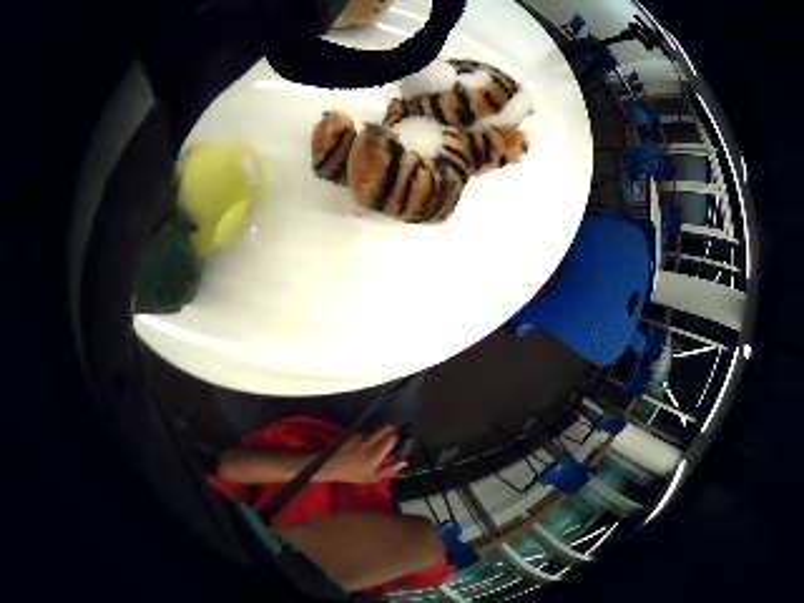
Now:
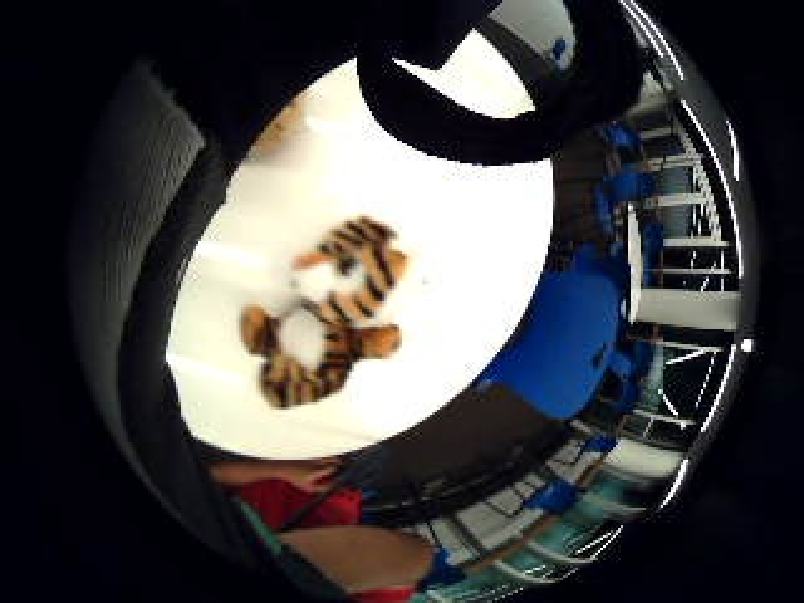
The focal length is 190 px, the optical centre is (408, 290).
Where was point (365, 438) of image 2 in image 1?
[434, 341]
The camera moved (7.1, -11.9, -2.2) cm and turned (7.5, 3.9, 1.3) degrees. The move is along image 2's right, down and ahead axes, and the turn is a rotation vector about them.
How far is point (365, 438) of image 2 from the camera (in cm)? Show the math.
In image 1: (434, 341)
Lens distortion: too large to triangulate
Estimated depth ≈ 20.4 cm
